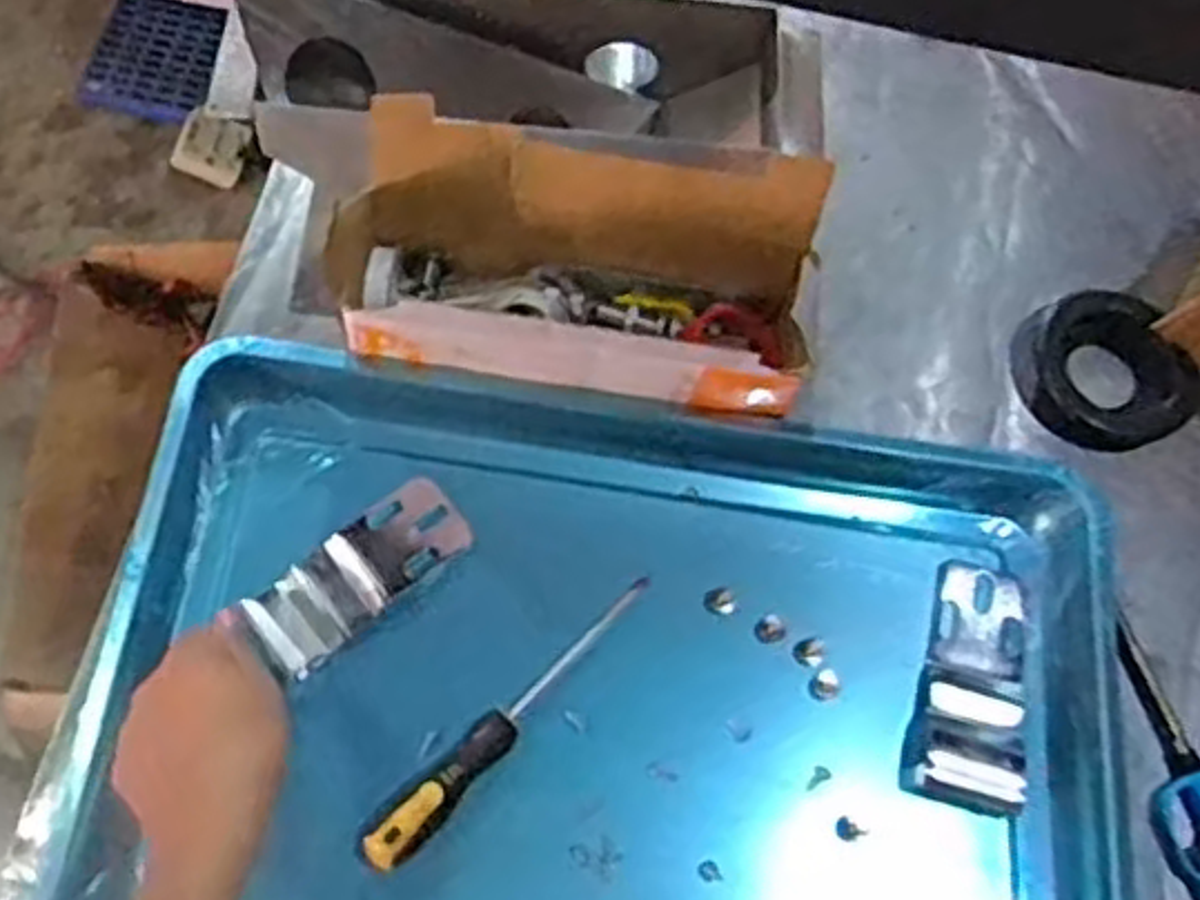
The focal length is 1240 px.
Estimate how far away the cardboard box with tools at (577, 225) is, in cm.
79.9
